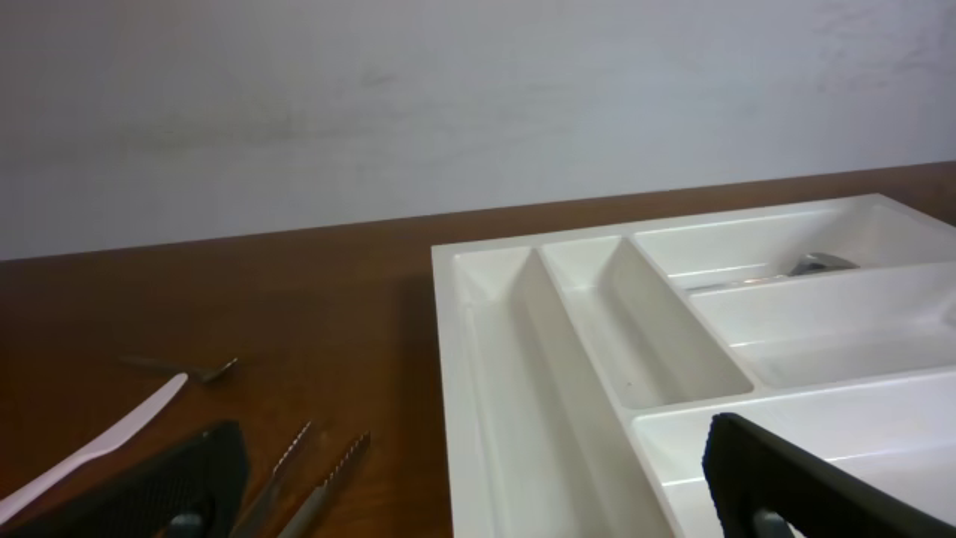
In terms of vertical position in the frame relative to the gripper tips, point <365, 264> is further up.
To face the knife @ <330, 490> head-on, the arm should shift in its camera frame down.
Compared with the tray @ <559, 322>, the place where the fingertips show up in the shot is lower.
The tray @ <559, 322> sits 26.8 cm from the gripper's fingertips.
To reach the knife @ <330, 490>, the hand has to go left.
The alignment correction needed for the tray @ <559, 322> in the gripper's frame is 5.8 cm right and 11.9 cm down.
